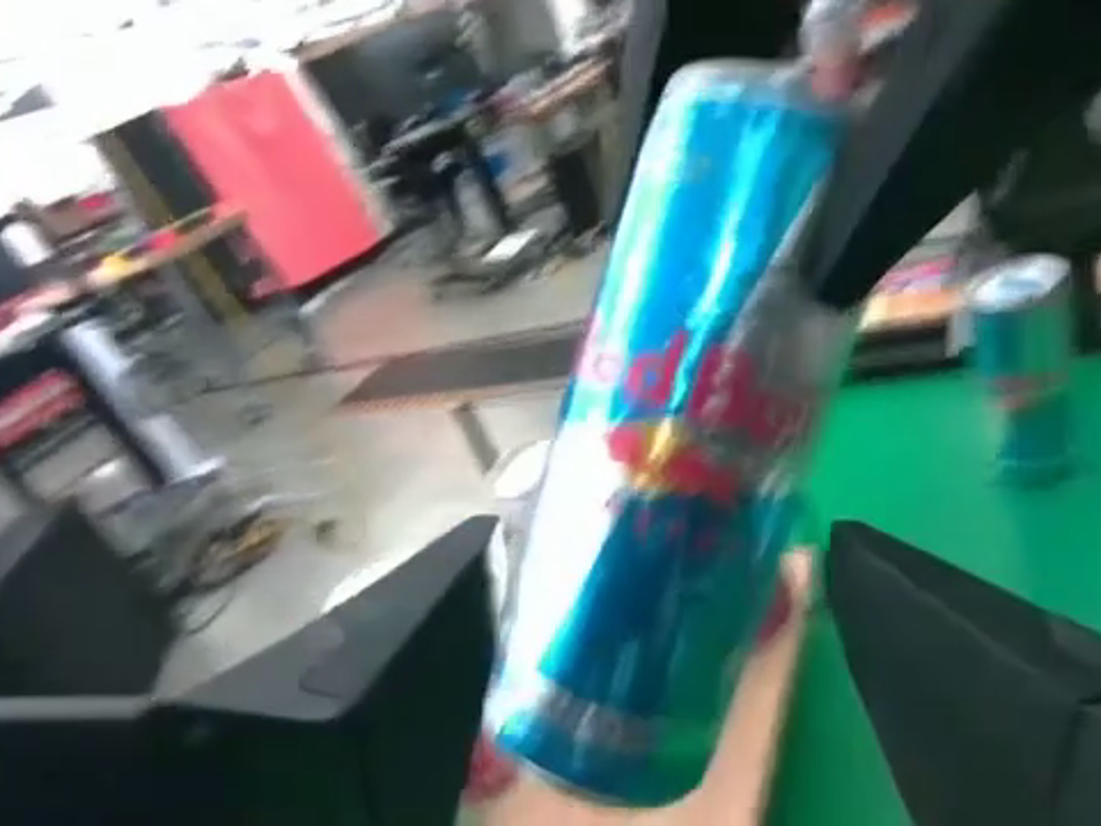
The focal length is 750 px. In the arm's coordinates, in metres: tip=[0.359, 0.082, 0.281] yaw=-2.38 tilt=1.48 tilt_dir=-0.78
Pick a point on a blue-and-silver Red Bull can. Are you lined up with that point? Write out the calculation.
Blue-and-silver Red Bull can: at (712, 352)
Spot straight below the gripper: below the picture
Error right in the picture: about 0.016 m
Error up in the picture: about 0.027 m
Picture right, in the arm's axes = (cos(yaw), sin(yaw)) = (cos(-2.38), sin(-2.38)) = (-0.724, -0.690)
Picture up, in the arm's axes = (-sin(yaw), cos(yaw)) = (0.690, -0.724)
Move = error right * picture right + error up * picture up = 0.016 * (-0.724, -0.690) + 0.027 * (0.690, -0.724) = (0.007, -0.031) m
New position = tip + move = (0.359, 0.082) + (0.007, -0.031) = (0.366, 0.051) m
Length of the move = sqrt(0.007^2 + (-0.031)^2) = 0.032 m
Lined up (within 0.02 m)? 0.032 >= 0.02, so no
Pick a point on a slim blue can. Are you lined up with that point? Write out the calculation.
Slim blue can: at (1021, 290)
Spot straight below the gripper: below the picture
Error right in the picture: about 0.202 m
Error up in the picture: about 0.327 m
Picture right, in the arm's axes = (cos(yaw), sin(yaw)) = (cos(-2.38), sin(-2.38)) = (-0.724, -0.690)
Picture up, in the arm's axes = (-sin(yaw), cos(yaw)) = (0.690, -0.724)
Move = error right * picture right + error up * picture up = 0.202 * (-0.724, -0.690) + 0.327 * (0.690, -0.724) = (0.079, -0.376) m
New position = tip + move = (0.359, 0.082) + (0.079, -0.376) = (0.438, -0.294) m
Length of the move = sqrt(0.079^2 + (-0.376)^2) = 0.384 m
Lined up (within 0.02 m)? 0.384 >= 0.02, so no
